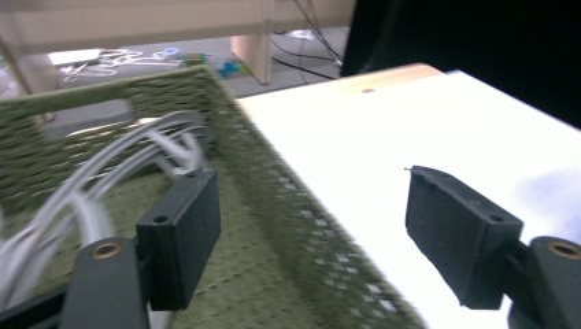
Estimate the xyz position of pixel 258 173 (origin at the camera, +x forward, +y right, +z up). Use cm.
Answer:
(27.8, -3.0, -0.8)

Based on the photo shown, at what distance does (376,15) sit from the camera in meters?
1.44

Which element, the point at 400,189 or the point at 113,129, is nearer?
the point at 113,129

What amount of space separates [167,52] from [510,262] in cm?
250.4

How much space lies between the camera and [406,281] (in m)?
0.29

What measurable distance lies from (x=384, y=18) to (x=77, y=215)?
1546 mm

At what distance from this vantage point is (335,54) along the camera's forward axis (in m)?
2.24

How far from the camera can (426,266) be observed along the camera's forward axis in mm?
309

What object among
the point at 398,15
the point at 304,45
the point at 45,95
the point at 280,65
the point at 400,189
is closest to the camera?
the point at 45,95

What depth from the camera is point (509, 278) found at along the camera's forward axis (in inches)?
2.65

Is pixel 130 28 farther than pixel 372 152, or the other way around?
pixel 130 28

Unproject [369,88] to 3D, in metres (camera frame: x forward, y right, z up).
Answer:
(0.633, 0.167, 0.163)

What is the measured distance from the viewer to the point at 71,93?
282mm

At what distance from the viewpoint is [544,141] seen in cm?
50.6

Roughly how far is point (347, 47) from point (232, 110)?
148.8cm

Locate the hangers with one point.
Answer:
(129,145)

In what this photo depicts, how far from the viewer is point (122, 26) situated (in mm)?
1417

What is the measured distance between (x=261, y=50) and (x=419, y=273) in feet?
5.79
